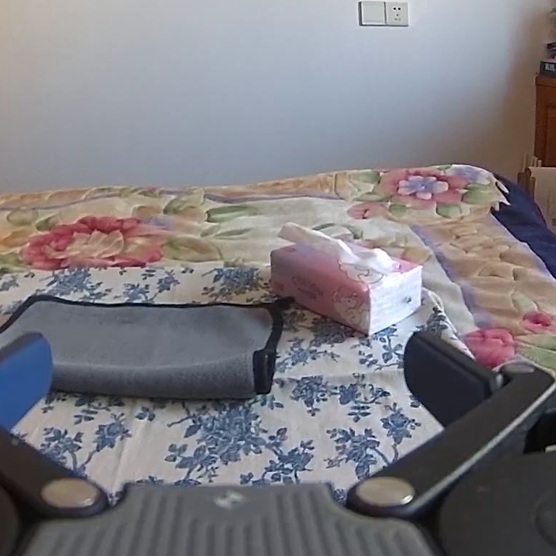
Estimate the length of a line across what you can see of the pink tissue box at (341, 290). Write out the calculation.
Physical span ≈ 17.4 cm
Edges: (271, 279), (420, 303)
Apparent span = √((420 − 271)² + (303 − 279)²) = 151 px
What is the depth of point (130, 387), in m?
0.43
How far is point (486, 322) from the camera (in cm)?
56.2
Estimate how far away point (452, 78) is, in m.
1.74
